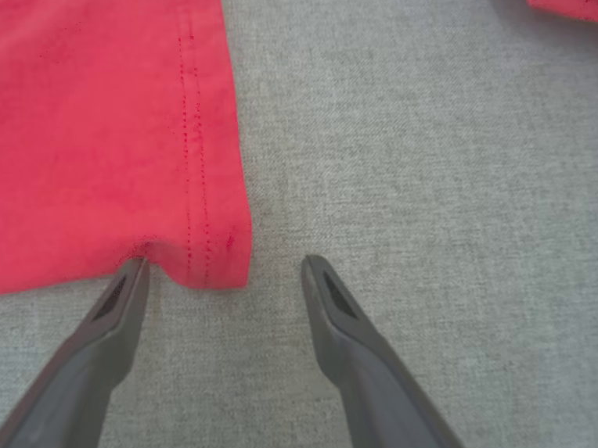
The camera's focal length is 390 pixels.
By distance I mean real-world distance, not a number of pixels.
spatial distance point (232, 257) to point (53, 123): 8.0 cm
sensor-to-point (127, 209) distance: 11.5 cm
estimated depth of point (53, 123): 12.3 cm
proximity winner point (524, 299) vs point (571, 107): point (524, 299)
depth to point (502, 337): 11.9 cm
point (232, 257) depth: 11.3 cm
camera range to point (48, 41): 13.2 cm
